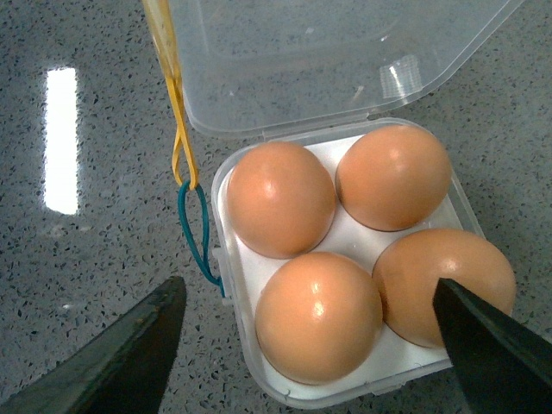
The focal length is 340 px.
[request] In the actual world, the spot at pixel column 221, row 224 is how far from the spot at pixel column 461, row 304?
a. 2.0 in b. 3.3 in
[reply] b
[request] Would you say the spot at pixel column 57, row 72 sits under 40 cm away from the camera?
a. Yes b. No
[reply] a
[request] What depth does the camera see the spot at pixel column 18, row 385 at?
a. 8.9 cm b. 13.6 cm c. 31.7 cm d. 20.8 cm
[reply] b
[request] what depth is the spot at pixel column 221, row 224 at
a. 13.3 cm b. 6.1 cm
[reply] a
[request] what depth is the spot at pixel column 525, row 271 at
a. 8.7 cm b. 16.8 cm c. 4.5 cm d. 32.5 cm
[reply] b
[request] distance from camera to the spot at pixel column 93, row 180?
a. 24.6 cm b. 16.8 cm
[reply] b
